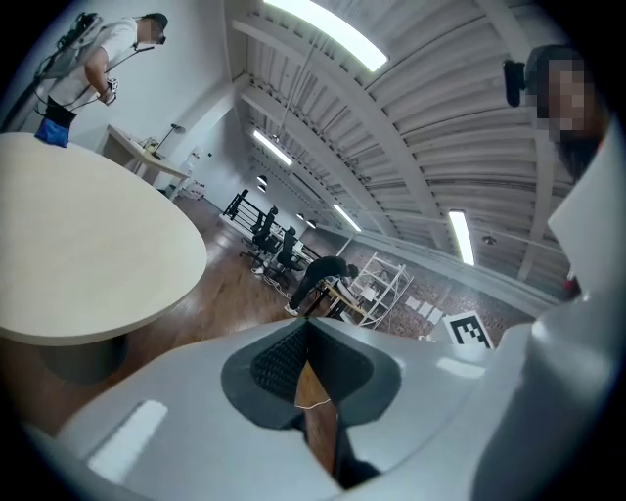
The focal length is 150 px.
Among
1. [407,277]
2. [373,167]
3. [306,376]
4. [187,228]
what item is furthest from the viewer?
[407,277]

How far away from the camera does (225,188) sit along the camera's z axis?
154.45 inches

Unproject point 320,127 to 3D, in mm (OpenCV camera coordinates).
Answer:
(200, -2146, 2159)

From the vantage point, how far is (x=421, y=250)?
2.81 metres

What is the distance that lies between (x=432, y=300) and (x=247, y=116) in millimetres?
5935

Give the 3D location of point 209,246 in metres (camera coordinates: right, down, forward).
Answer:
(-1.540, -0.050, 2.040)

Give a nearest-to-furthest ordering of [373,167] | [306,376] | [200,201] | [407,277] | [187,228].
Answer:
[187,228] < [306,376] < [373,167] < [407,277] < [200,201]

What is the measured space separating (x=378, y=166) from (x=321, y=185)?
6.947 feet

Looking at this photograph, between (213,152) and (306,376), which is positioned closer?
(306,376)

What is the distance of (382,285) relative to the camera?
3135 mm

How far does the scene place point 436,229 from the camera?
1975 mm

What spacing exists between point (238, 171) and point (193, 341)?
175.39 inches

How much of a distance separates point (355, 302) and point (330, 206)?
337.1 centimetres

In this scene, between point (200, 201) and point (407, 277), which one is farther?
point (200, 201)

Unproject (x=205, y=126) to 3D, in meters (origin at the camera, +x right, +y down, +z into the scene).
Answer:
(-1.820, -2.171, 1.824)

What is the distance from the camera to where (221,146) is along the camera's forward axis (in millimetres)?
3126

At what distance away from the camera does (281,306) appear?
6.758 feet

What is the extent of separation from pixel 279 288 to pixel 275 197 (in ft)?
9.44

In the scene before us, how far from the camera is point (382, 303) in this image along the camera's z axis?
9.340 ft

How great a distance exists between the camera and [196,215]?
8.515ft

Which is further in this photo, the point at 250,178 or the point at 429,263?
the point at 250,178

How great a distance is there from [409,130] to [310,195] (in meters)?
3.29

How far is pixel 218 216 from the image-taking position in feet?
12.54
